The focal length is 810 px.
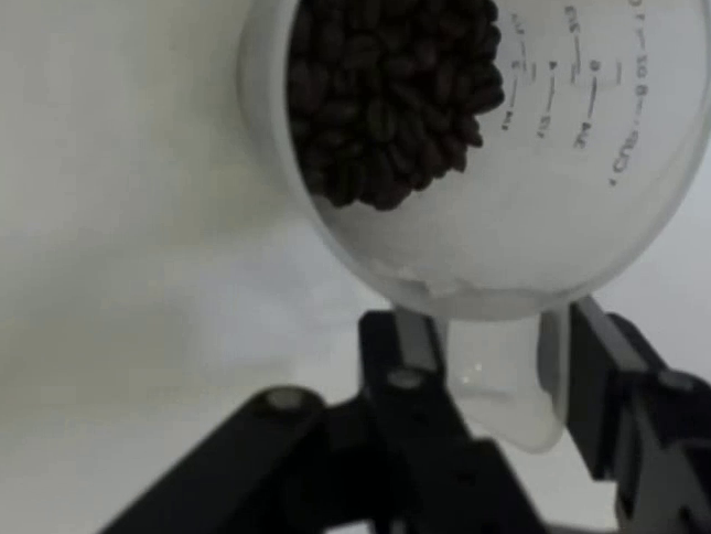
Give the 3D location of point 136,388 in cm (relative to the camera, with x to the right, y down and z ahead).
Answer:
(-5.9, 3.3, 21.8)

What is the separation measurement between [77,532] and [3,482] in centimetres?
2.4

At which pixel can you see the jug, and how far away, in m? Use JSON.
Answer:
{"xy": [572, 189], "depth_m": 0.177}

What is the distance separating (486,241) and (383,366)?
0.056 metres

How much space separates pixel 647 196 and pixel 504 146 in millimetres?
44

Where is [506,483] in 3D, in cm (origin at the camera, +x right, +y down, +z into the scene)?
(1.8, 2.6, 9.7)

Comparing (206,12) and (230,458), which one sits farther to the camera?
(206,12)

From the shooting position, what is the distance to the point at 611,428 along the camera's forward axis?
14.3cm

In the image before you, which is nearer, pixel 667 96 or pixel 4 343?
pixel 667 96

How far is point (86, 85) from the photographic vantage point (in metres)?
0.198

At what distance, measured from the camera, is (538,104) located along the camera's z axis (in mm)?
192

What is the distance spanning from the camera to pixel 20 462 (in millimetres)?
213

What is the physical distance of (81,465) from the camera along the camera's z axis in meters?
0.218

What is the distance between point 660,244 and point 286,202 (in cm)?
12.4

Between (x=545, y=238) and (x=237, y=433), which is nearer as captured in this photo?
(x=237, y=433)

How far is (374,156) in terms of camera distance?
0.643 feet

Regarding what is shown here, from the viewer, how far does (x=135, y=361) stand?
21.6 centimetres

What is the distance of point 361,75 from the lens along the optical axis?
190mm
